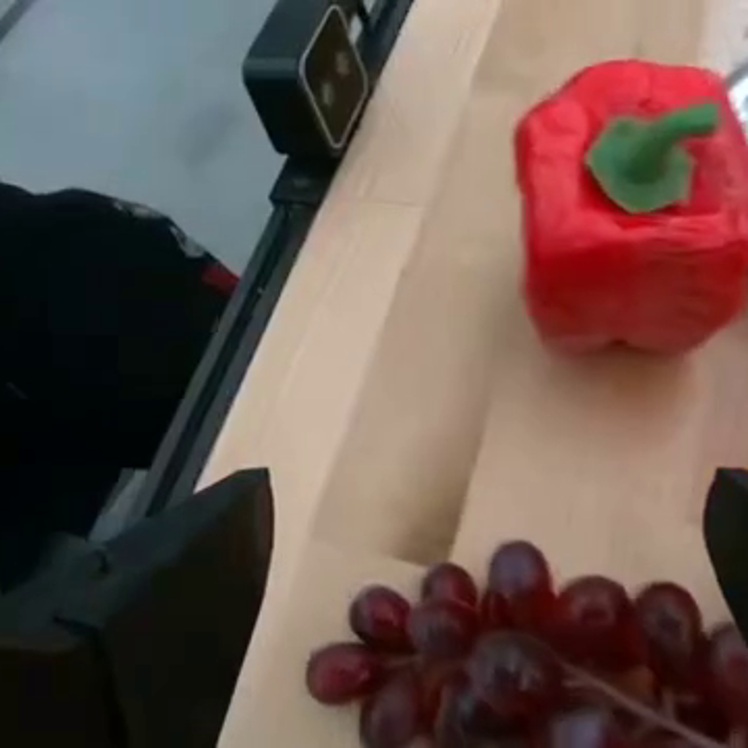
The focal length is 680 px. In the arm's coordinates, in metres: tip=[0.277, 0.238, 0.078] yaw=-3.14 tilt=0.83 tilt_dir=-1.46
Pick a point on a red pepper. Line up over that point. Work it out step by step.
Red pepper: pixel (636, 198)
Where the gripper would land: (494, 575)
Gap right in the picture ≈ 0.038 m
Gap up in the picture ≈ 0.076 m
Picture right, in the arm's axes = (cos(yaw), sin(yaw)) = (cos(-3.14), sin(-3.14)) = (-1.000, -0.002)
Picture up, in the arm's axes = (-sin(yaw), cos(yaw)) = (0.002, -1.000)
Move = gap right * picture right + gap up * picture up = 0.038 * (-1.000, -0.002) + 0.076 * (0.002, -1.000) = (-0.038, -0.076) m
Goal = tip + move = (0.277, 0.238) + (-0.038, -0.076) = (0.239, 0.162) m
Length of the move = sqrt((-0.038)^2 + (-0.076)^2) = 0.085 m
Lined up already (within 0.02 m)? 0.085 >= 0.02, so no
